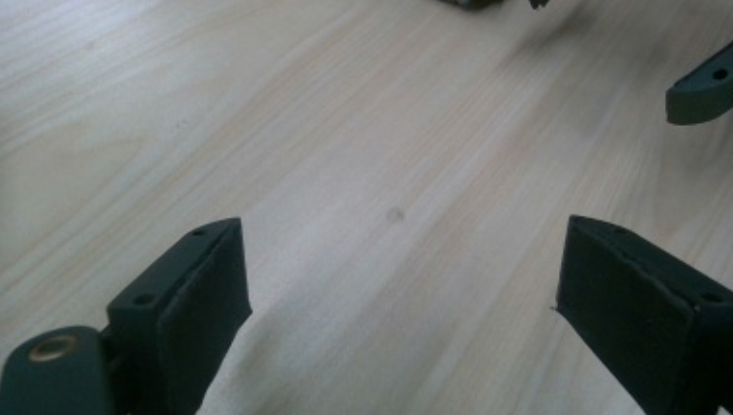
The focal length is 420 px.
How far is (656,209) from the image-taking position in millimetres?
160

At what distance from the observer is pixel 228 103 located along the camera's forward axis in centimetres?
16.0

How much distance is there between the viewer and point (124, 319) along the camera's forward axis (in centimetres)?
6.2

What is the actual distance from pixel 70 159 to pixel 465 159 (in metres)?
0.140

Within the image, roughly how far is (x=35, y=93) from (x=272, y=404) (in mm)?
141

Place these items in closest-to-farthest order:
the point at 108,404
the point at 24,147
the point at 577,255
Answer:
1. the point at 108,404
2. the point at 577,255
3. the point at 24,147

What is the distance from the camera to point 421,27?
0.640ft

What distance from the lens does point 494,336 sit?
0.128 m

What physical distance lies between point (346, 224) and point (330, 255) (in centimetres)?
1.2

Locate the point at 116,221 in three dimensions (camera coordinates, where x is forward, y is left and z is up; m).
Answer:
(0.132, 0.080, -0.004)

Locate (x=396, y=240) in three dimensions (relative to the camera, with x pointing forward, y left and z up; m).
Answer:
(0.141, -0.010, -0.011)

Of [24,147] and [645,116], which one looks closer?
[24,147]

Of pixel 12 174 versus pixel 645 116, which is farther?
pixel 645 116

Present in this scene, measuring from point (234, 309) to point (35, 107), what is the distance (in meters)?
0.123

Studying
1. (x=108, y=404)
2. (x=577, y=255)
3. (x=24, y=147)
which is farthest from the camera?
(x=24, y=147)

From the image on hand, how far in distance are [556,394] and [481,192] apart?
0.230 feet

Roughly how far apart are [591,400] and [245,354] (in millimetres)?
102

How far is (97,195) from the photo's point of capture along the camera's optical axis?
13.6 cm

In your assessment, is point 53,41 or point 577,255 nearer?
point 577,255

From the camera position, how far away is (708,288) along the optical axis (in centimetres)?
6.4

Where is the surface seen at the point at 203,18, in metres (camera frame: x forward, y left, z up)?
(0.181, 0.071, 0.082)

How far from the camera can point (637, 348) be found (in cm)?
7.3

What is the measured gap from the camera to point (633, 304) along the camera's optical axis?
0.073 m
